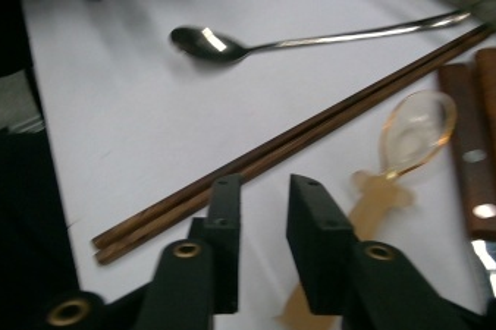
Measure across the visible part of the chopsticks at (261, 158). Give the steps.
True size ≈ 24.9 cm
Edge pixels: (97, 252), (491, 28)
Size in pixels = √((491 − 97)² + (252 − 28)²) = 453 px
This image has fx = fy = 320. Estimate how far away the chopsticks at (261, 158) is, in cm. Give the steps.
Depth = focal length × true size / size in pixels = 320 × 24.9 / 453 = 17.6 cm
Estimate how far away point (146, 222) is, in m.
0.156
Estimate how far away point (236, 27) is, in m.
0.232
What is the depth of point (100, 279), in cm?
14.9
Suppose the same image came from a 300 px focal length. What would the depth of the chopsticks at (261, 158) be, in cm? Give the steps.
Depth = focal length × true size / size in pixels = 300 × 24.9 / 453 = 16.5 cm
